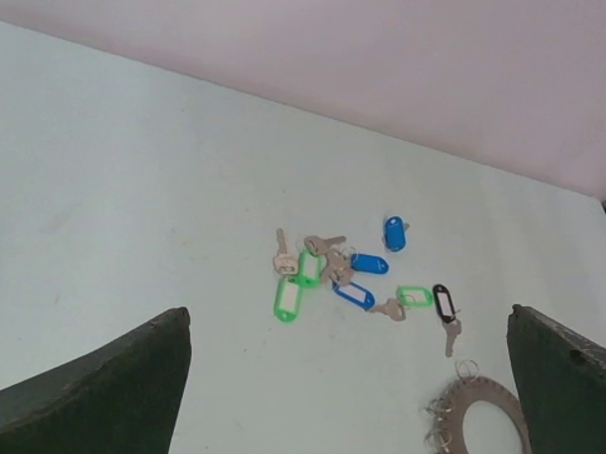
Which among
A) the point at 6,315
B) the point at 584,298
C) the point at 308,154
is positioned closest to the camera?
the point at 6,315

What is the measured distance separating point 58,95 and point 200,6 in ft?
0.54

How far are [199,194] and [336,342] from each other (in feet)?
0.64

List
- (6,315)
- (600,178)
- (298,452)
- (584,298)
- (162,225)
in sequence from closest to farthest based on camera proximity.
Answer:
(6,315), (298,452), (162,225), (584,298), (600,178)

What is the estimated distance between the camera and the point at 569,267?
75.0 cm

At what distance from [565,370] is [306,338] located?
0.41m

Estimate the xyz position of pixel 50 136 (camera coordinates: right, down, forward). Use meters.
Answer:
(-0.223, -0.079, 0.508)

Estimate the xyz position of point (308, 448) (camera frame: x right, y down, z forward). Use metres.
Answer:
(0.005, 0.187, 0.444)

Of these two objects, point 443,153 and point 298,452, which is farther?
point 443,153

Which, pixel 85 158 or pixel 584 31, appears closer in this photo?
pixel 85 158

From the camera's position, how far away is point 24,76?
0.53m

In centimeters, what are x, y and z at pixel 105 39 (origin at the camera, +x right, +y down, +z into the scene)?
(-20.1, -19.3, 58.8)

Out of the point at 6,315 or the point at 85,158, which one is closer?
the point at 6,315

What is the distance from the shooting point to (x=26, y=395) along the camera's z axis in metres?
0.09

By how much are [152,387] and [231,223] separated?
42.0 cm

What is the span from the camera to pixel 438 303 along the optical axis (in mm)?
595

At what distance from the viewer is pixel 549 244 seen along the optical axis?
0.76 metres

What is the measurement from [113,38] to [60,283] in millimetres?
281

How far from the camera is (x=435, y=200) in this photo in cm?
69.6

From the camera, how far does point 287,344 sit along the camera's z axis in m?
0.49

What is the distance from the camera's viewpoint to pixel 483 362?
1.898 feet

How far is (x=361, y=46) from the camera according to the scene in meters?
0.61

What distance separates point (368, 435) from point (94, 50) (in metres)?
0.47
